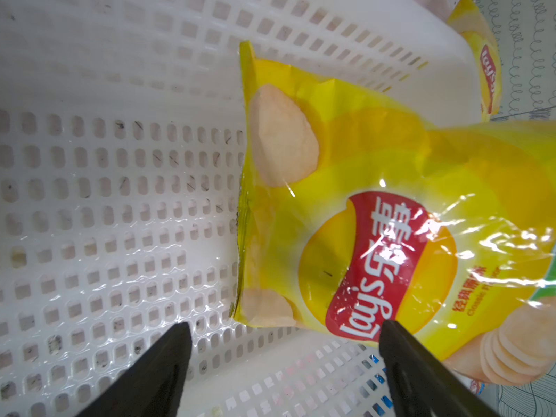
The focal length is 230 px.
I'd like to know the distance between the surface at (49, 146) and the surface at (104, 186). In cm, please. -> 3.0 cm
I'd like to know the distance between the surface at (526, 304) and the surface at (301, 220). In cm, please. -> 9.6 cm
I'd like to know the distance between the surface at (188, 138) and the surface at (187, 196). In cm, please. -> 3.7 cm
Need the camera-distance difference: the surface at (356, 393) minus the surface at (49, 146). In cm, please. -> 5.0 cm
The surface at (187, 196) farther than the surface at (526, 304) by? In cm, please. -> 7.1 cm
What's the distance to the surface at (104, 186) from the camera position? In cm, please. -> 13.9 cm
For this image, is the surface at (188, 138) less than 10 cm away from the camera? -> nope
